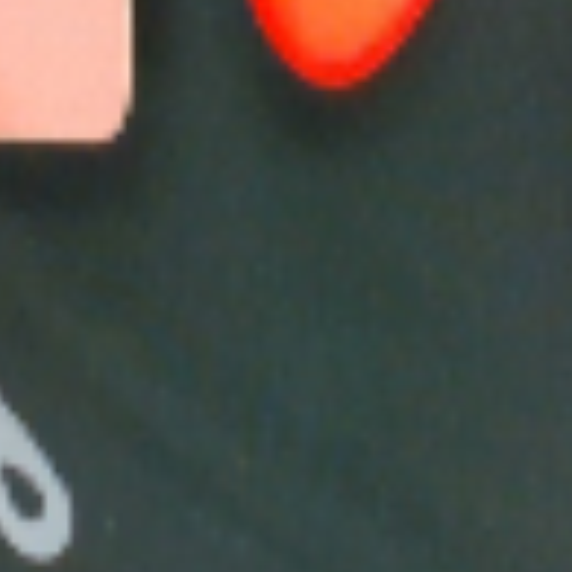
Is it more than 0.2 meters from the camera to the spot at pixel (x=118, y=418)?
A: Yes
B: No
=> A
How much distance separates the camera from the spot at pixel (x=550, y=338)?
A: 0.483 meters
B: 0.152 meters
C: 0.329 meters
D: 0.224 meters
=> C
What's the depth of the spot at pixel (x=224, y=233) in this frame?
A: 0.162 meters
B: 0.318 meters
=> B
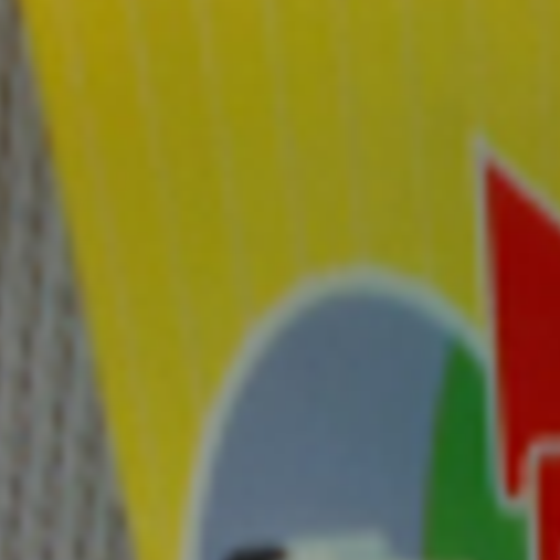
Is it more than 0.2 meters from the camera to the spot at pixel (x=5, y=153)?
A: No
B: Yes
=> A
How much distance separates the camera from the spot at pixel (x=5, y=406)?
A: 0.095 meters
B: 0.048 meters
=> A
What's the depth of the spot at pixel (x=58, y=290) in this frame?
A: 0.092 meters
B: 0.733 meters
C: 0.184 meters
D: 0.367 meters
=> A
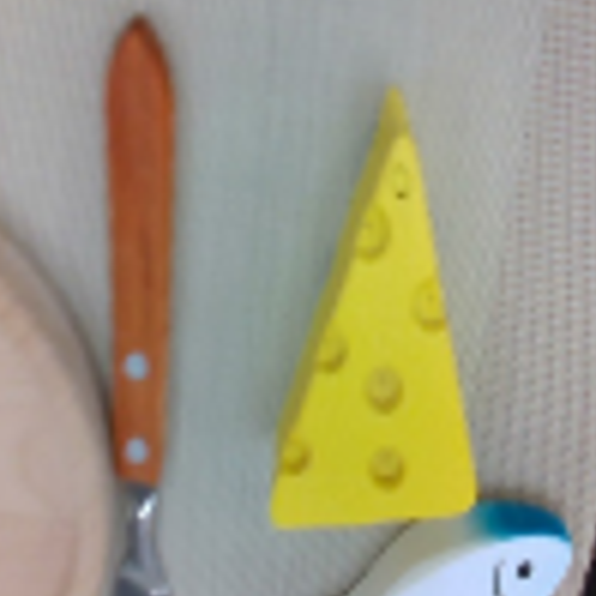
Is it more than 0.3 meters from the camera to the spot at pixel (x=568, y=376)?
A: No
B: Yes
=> A
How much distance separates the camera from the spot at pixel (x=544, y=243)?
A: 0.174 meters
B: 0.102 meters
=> A
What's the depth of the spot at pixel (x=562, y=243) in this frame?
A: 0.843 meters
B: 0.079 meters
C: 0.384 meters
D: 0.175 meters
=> D
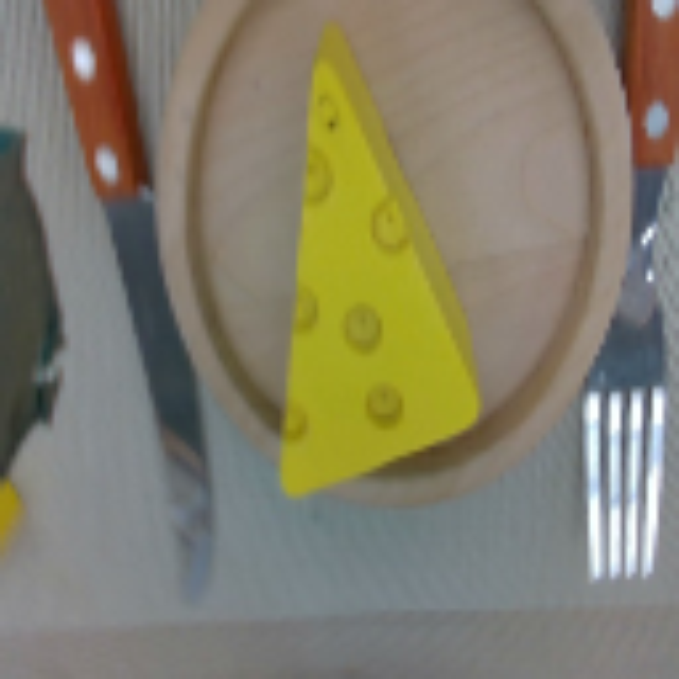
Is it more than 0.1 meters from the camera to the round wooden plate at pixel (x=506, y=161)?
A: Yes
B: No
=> A
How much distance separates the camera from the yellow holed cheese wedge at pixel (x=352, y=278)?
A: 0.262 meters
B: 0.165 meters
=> B
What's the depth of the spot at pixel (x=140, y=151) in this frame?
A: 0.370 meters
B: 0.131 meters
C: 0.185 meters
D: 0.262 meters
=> C
